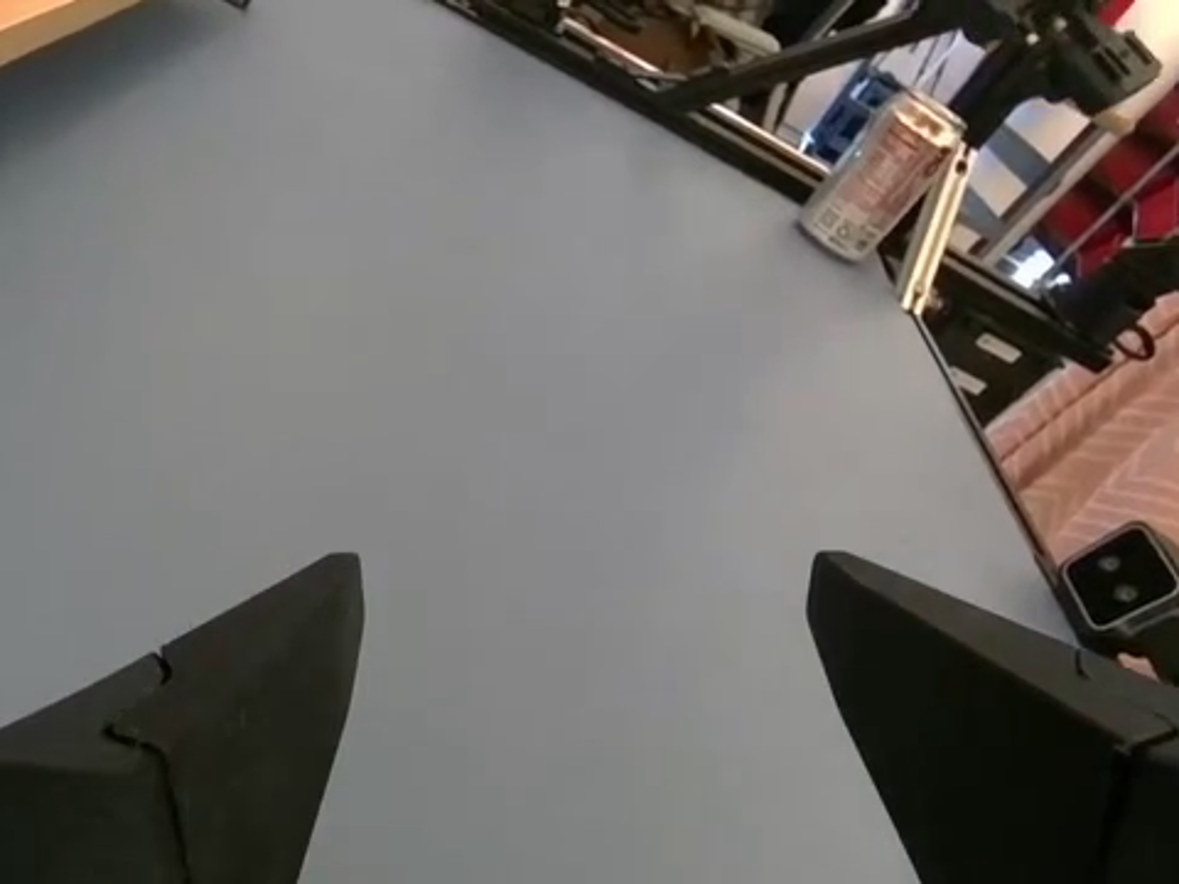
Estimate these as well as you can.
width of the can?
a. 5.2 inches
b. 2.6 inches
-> b.
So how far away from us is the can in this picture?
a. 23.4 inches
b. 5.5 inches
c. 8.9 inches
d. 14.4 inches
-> a.
